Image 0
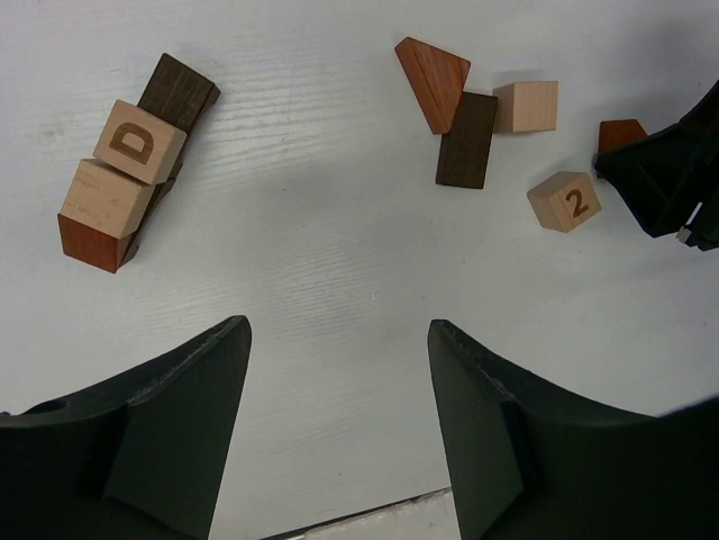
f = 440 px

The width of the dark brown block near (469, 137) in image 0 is 0.032 m.
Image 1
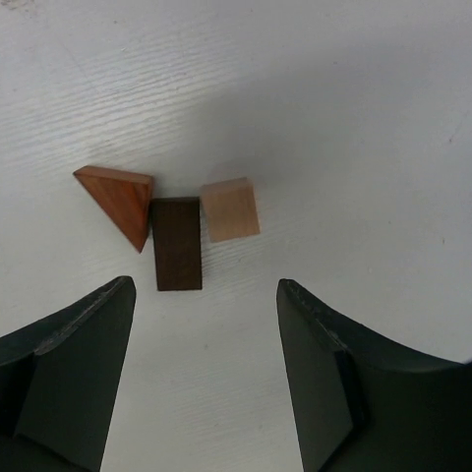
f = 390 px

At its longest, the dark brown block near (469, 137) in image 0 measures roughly 0.058 m.
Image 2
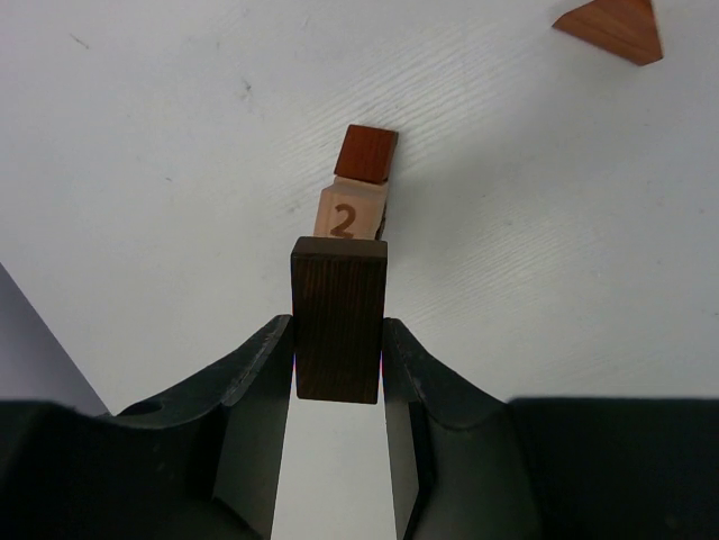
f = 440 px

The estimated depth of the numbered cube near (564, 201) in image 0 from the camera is 0.288 m.
